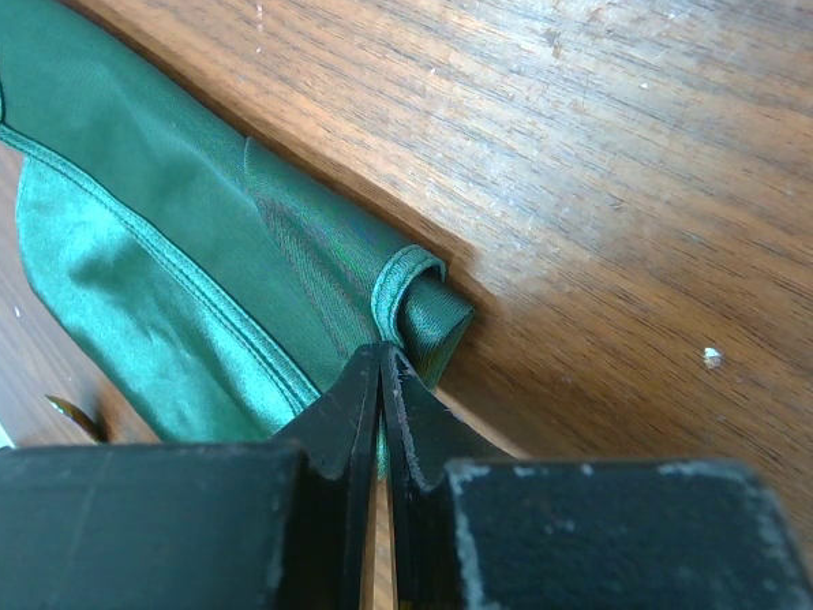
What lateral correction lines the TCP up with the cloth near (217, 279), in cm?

6.1 cm to the left.

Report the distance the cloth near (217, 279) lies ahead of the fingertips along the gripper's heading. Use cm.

Roughly 4.7 cm.

